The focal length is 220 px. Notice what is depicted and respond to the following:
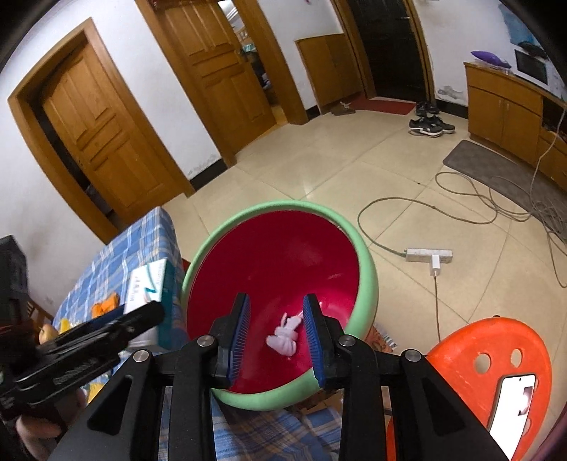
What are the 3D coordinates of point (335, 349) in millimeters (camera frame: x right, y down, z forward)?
(22, 41, 75)

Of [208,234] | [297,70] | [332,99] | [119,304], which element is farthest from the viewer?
[332,99]

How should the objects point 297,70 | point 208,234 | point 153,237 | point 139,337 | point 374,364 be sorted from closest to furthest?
point 374,364 → point 139,337 → point 153,237 → point 208,234 → point 297,70

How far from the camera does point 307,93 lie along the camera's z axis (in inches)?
73.22

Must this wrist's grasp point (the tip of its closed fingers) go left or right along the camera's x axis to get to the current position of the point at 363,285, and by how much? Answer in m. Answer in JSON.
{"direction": "right", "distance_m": 0.066}

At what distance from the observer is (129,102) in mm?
1126

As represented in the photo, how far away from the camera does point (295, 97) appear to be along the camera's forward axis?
72.22 inches

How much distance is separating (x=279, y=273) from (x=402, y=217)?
745mm

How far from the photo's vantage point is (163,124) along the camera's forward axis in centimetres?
136.8

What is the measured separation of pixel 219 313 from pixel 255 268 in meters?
0.092

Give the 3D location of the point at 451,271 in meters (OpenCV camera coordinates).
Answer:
(0.622, 0.105, 0.605)

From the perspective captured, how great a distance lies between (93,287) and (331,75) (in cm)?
257.6

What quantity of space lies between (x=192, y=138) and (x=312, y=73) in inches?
53.52

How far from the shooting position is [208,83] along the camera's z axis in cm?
157.2

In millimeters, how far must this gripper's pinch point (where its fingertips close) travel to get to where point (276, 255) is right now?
213

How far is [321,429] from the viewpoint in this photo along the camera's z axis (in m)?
0.211

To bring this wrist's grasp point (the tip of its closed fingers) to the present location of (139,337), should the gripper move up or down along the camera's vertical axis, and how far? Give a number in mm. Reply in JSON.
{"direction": "down", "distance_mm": 42}

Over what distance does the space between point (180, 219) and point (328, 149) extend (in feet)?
4.047

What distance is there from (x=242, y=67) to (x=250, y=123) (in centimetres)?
67.1

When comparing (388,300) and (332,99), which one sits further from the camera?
(332,99)

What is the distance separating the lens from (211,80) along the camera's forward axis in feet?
5.167

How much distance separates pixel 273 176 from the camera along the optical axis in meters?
1.479

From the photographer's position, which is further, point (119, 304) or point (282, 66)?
point (282, 66)

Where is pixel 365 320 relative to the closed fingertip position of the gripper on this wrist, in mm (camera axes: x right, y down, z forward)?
(64, 22, 20)

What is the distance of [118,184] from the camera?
166.5cm

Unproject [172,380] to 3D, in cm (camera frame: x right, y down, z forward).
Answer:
(-3.8, 4.9, 6.0)
